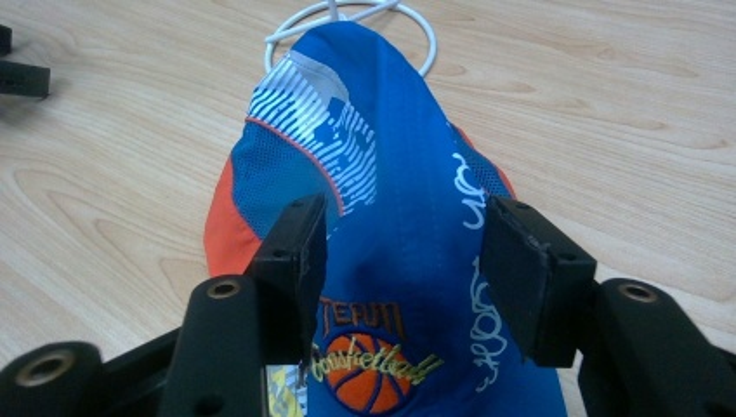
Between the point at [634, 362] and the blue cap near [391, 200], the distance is 8 centimeters.
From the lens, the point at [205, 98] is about 29 centimeters away.
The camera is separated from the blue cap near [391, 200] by 12 centimeters.
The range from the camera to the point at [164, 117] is 29 centimeters.
